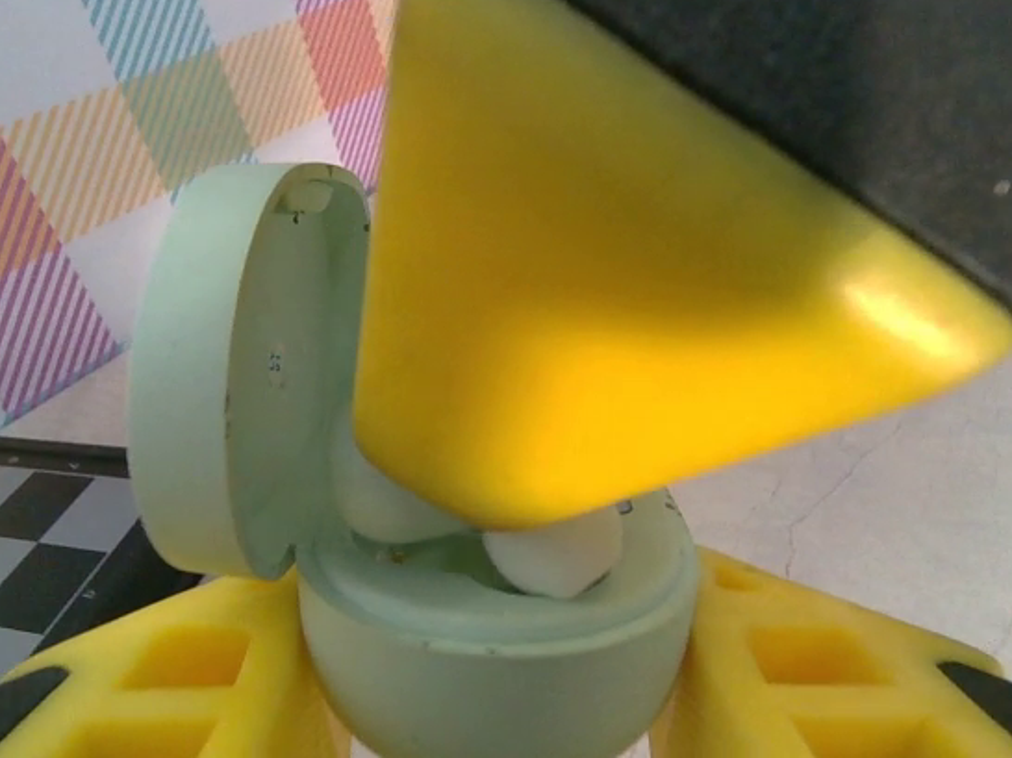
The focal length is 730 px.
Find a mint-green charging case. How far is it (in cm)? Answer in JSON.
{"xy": [440, 664], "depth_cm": 5.4}
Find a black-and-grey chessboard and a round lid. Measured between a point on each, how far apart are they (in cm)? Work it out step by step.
Black-and-grey chessboard: at (32, 553), depth ≈ 32.1 cm
Round lid: at (241, 360), depth ≈ 5.4 cm
Difference across the image ≈ 21.3 cm
Depth difference = 32.1 - 5.4 = 26.7 cm
Total distance = sqrt(difference across the image^2 + depth difference^2) = sqrt(21.3^2 + 26.7^2) = 34.2 cm
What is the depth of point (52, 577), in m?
0.31
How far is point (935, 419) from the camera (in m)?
0.36
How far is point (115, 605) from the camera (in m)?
0.30
